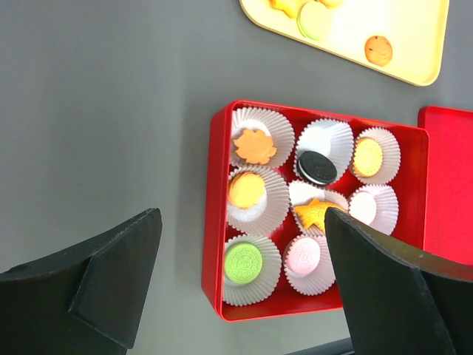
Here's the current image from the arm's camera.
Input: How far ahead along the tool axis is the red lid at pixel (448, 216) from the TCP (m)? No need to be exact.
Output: 0.16 metres from the fingertips.
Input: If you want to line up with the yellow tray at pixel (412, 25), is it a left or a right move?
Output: I'd say right.
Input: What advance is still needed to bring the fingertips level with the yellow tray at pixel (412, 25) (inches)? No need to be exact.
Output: It's 14 inches.
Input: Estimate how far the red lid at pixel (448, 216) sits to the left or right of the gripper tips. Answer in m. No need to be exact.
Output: Roughly 0.32 metres to the right.
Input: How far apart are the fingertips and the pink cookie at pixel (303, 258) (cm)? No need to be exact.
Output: 21 centimetres, roughly.
